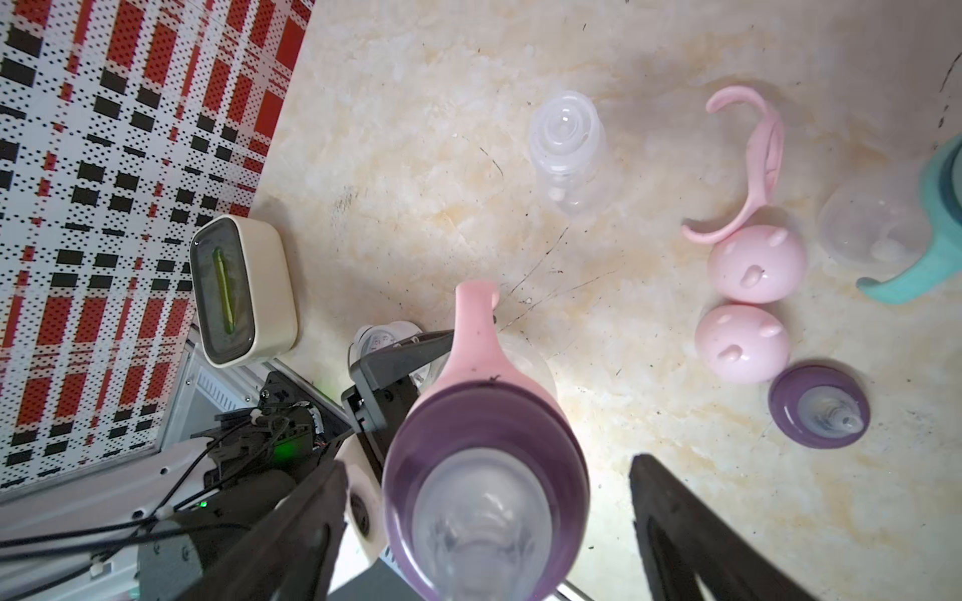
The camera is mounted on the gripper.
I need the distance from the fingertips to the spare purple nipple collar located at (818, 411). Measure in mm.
335 mm

